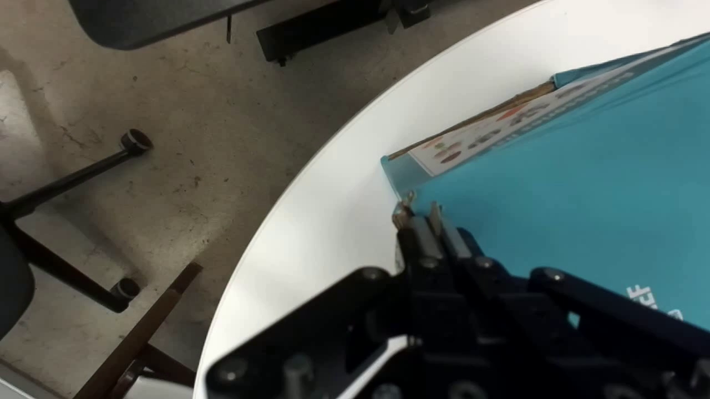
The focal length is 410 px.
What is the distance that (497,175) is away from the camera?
16.8cm

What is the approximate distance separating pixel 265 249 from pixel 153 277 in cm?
96.0

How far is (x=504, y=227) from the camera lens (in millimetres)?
172

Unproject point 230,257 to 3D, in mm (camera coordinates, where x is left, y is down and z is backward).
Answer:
(348, 163, -1134)

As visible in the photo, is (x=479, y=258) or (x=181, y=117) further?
(x=181, y=117)

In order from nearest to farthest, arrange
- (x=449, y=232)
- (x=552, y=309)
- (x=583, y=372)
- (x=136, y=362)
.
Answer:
(x=583, y=372), (x=552, y=309), (x=449, y=232), (x=136, y=362)

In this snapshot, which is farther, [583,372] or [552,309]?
[552,309]

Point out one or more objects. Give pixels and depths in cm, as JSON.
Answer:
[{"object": "teal lid", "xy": [588, 194], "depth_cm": 16.4}]

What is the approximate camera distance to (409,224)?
167mm

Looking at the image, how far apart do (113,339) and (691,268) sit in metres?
1.368

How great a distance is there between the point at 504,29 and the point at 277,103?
2.631 feet

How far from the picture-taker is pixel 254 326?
350 millimetres

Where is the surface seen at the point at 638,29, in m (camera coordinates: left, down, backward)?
(-0.209, -0.126, -0.301)

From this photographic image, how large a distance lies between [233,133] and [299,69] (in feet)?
0.775

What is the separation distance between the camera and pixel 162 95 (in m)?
1.013

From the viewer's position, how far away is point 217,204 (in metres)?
1.093

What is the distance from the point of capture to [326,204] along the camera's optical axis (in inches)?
12.79

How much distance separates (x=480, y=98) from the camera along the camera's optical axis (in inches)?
12.13
